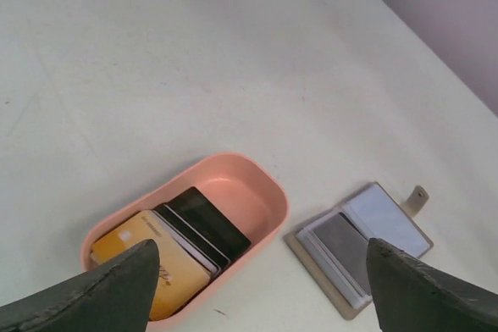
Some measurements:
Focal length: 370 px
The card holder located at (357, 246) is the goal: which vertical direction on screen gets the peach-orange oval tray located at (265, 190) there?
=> down
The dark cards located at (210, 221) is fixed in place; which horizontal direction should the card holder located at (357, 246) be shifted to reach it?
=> left
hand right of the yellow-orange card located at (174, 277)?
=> yes
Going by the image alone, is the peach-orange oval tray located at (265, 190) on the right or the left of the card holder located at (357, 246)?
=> left
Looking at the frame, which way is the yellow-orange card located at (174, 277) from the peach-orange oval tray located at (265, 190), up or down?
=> down
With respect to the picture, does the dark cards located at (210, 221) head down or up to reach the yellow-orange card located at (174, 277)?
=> down
